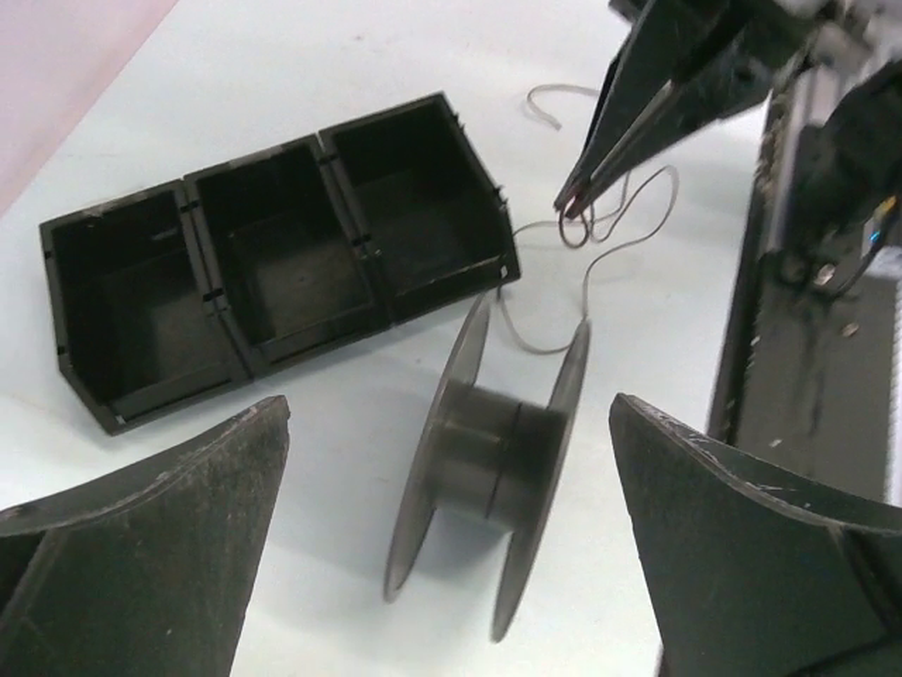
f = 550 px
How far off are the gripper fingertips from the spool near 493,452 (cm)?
The gap from the gripper tips to the spool near 493,452 is around 17.8 cm.

